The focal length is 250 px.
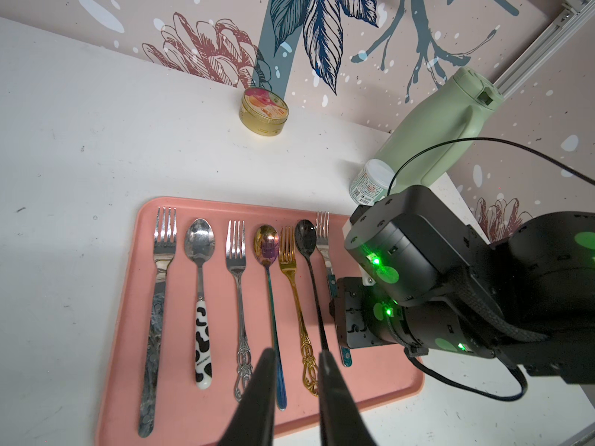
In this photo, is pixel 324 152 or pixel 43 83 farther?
pixel 324 152

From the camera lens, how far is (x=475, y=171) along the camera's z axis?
0.762 m

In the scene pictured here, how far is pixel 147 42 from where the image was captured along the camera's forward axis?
48.8 cm

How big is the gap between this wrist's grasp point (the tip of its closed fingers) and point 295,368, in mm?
236

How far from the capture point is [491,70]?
0.695m

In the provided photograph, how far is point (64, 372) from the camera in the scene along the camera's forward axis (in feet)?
0.746

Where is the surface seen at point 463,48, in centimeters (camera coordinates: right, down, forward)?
(43.0, -42.4, 63.3)

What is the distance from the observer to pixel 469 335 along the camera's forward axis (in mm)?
168

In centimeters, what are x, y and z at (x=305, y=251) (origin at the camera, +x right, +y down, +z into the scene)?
(1.3, 4.1, 38.8)

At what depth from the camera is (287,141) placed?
0.538 m

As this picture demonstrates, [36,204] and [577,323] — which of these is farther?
[36,204]

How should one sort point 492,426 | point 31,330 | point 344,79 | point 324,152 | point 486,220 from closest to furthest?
point 31,330, point 492,426, point 324,152, point 344,79, point 486,220

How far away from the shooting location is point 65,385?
0.732 ft

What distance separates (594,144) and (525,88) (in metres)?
0.213

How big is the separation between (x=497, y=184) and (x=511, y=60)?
31.7 centimetres

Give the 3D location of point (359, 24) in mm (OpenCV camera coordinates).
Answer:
(139, -419, 553)

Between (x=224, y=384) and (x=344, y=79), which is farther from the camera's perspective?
(x=344, y=79)

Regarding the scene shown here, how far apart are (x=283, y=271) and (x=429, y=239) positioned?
0.237m

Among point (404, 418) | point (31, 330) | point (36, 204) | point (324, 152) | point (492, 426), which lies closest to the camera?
point (31, 330)

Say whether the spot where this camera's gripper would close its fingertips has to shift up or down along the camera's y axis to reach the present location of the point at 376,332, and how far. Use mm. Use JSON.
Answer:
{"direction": "down", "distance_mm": 53}

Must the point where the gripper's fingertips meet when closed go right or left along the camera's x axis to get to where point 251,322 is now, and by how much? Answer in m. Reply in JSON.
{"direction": "left", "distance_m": 0.058}

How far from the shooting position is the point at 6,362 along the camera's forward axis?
0.711 feet

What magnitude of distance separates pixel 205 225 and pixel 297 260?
0.464 ft

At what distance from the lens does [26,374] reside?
218 millimetres

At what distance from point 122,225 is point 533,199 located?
88.0 cm

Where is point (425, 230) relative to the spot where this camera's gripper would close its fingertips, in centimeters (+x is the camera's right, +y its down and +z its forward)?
(7.9, -4.4, 6.0)

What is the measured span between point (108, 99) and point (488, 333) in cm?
56.1
